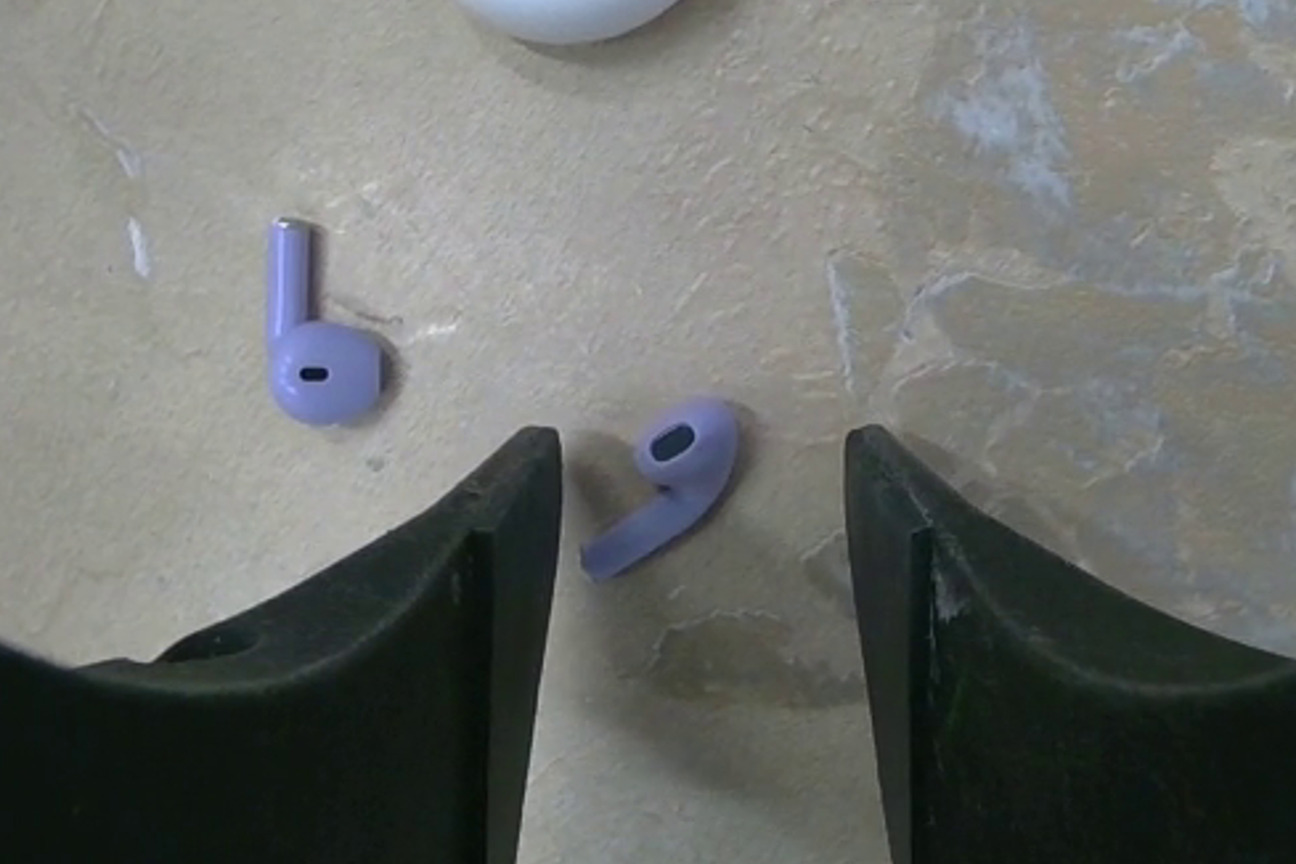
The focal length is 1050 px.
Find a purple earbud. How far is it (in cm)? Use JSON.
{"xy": [687, 454], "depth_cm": 14.4}
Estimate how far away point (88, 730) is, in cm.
4.2
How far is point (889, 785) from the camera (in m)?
0.116
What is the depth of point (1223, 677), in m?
0.064
